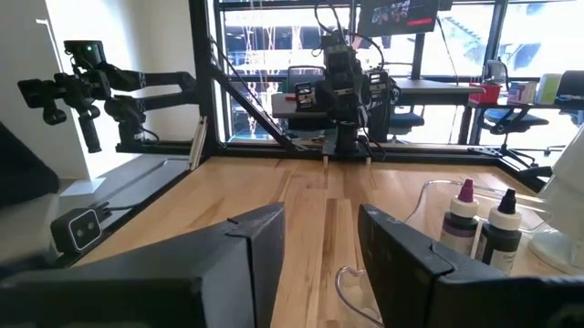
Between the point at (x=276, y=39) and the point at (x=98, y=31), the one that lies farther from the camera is the point at (x=276, y=39).
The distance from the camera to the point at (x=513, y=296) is 4.0 centimetres.
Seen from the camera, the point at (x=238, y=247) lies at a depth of 6.2 centimetres.
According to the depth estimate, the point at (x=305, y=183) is 62.7 centimetres from the camera.
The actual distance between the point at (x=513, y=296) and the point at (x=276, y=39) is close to 350.1 centimetres.
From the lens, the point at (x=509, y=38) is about 297.1 centimetres away.
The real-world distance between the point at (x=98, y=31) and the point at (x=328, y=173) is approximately 295.6 centimetres.
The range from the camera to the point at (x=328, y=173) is 67.6 centimetres.
